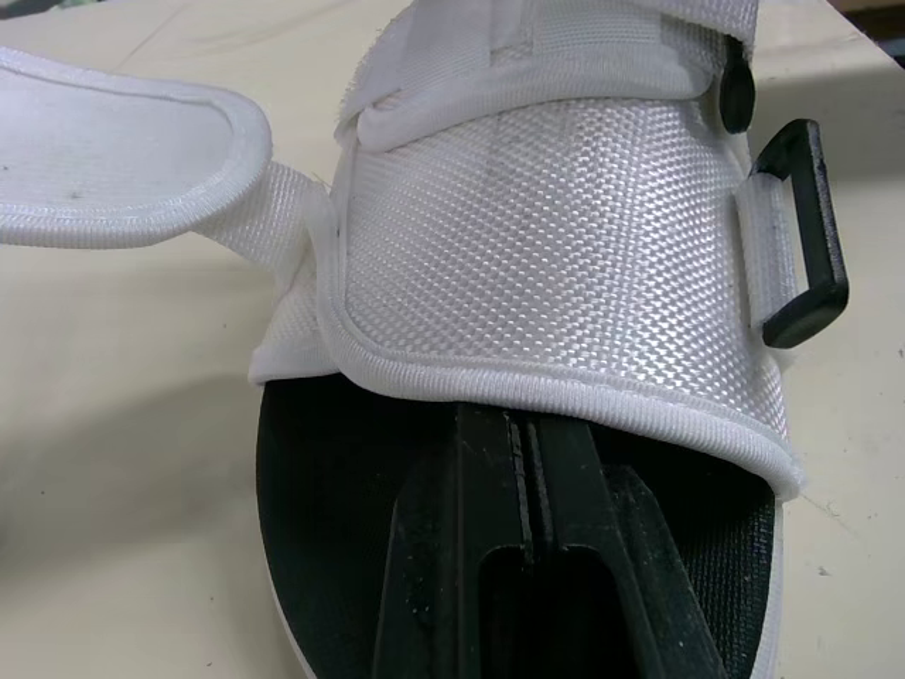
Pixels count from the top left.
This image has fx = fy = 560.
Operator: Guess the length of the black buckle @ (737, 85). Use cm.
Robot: Somewhere around 1.5 cm.
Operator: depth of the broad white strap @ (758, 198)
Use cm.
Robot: It's about 9.8 cm away.
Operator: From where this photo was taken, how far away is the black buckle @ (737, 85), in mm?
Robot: 101 mm from the camera.
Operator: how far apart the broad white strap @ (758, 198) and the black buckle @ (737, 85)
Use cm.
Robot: Somewhere around 2.2 cm.
